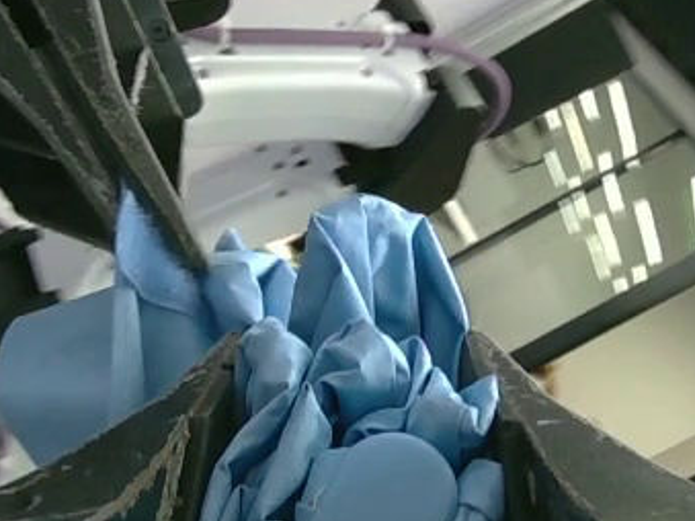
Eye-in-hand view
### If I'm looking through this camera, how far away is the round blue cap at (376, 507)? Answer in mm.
94 millimeters

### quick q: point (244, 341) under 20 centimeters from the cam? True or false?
True

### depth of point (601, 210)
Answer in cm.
397.5 centimeters

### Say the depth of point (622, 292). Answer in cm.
359.5 centimeters

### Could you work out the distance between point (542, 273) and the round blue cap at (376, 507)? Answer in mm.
4039 millimeters

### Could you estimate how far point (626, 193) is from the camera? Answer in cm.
393.2 centimeters

